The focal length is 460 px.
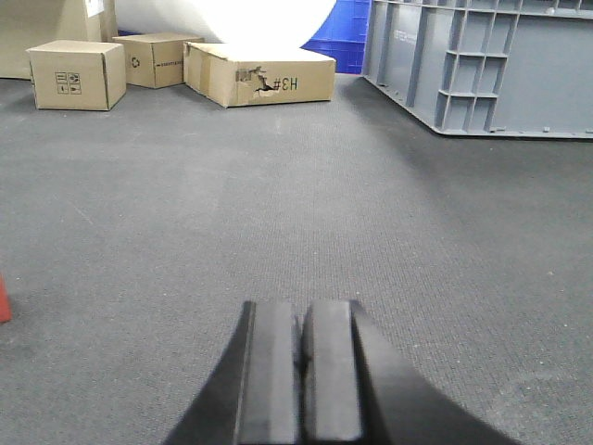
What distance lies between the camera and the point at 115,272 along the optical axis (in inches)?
14.48

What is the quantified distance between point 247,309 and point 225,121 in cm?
70.5

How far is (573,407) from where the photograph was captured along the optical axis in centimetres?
26.8

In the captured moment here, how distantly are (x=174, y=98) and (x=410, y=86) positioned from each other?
45.6cm

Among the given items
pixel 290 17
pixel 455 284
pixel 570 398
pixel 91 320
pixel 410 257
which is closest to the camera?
pixel 570 398

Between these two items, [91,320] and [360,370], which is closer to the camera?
[360,370]

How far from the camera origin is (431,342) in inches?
12.30

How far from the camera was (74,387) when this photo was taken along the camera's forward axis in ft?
0.86

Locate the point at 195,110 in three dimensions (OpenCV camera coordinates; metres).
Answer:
(-0.183, -0.173, 0.825)

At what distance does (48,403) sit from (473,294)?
301mm

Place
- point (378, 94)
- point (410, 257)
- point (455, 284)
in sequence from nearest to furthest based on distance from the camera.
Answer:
point (455, 284) < point (410, 257) < point (378, 94)

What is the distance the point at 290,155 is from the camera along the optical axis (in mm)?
644

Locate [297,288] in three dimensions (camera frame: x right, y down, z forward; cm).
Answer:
(0.1, 6.4, 36.0)

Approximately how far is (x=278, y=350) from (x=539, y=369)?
27.5 centimetres

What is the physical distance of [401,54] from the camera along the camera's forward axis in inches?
37.78

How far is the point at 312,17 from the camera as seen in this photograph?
1.26 metres

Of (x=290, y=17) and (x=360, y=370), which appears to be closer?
(x=360, y=370)

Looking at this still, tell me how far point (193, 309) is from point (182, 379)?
0.214ft

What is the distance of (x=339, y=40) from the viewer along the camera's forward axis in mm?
1542

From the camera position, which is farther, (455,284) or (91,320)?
(455,284)

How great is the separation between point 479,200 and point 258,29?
789mm

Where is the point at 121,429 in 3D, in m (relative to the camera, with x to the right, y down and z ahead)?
(-0.091, 0.116, 0.240)

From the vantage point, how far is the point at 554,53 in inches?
27.42
